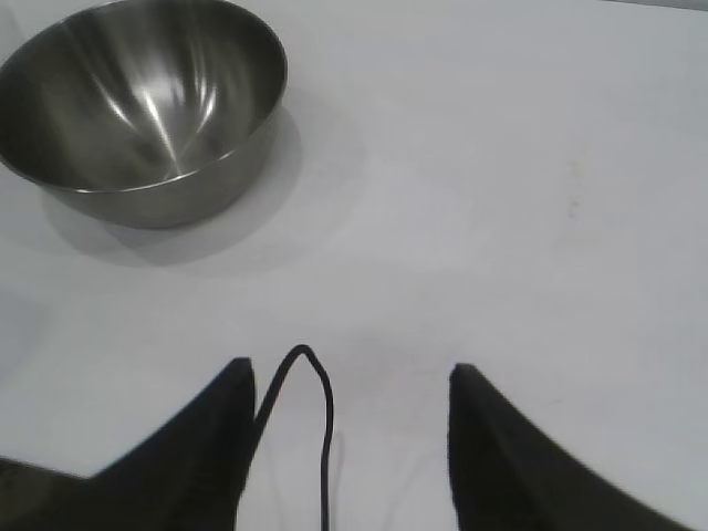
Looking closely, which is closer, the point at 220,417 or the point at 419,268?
the point at 220,417

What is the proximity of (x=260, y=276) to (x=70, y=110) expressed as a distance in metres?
0.188

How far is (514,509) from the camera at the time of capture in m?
0.081

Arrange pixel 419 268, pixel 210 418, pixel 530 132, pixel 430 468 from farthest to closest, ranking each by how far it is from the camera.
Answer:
pixel 530 132, pixel 419 268, pixel 430 468, pixel 210 418

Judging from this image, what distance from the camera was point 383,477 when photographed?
0.295 meters

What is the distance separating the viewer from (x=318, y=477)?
297mm

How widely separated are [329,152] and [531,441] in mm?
360

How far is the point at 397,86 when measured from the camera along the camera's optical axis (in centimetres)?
46.8

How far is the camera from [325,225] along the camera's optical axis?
39.0 centimetres

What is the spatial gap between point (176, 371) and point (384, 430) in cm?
12.6

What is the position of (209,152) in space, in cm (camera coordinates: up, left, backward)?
(7.7, 11.3, -43.4)

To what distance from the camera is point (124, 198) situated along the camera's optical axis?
12.53 inches

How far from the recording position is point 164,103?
0.447 m

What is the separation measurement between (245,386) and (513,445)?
0.050 metres

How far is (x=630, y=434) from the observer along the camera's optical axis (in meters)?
0.300

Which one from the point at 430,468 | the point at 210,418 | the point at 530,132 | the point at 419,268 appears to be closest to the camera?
the point at 210,418

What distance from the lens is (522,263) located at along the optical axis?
36.3cm

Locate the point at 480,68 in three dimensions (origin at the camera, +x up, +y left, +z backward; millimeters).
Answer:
(155, -103, -476)

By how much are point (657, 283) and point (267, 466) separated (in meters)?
0.254

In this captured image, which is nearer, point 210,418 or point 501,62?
point 210,418

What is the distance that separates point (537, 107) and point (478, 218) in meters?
0.121

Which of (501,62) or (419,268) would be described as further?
(501,62)

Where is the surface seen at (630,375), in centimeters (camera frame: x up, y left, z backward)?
(-6.8, -15.1, -31.8)
